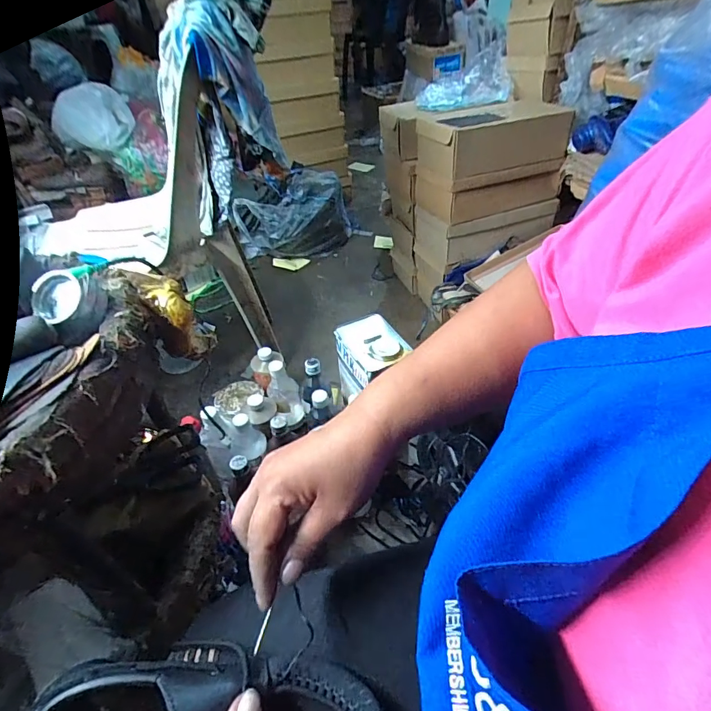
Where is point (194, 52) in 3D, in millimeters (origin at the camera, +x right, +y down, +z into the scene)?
(-229, -432, 612)

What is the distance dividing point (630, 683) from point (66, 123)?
5.814 ft

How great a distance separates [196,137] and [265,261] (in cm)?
73.1

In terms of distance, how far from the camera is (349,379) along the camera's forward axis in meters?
0.89

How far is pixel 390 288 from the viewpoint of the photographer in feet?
4.40

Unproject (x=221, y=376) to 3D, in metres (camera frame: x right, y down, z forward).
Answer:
(-0.344, 0.054, 1.106)

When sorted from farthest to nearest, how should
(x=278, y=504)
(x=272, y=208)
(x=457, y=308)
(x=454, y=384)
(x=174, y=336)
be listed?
(x=272, y=208)
(x=457, y=308)
(x=174, y=336)
(x=454, y=384)
(x=278, y=504)

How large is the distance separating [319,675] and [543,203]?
1120 millimetres

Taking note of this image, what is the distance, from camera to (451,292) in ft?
3.56

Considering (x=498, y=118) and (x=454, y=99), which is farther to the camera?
(x=454, y=99)

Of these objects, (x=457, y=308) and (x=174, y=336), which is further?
(x=457, y=308)

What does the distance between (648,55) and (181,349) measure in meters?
0.96

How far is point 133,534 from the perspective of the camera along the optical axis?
0.48m

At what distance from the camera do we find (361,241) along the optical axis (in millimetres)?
1611

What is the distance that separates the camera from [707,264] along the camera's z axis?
171 mm

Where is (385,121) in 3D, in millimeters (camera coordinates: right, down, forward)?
(75, -596, 1093)

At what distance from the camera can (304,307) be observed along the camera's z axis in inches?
49.85

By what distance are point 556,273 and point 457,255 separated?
80.8 centimetres

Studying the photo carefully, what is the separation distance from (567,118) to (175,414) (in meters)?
1.15

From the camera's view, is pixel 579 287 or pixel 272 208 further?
pixel 272 208

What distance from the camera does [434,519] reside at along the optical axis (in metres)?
0.79

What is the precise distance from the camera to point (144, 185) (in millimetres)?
1474

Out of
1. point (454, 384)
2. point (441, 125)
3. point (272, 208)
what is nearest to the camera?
point (454, 384)
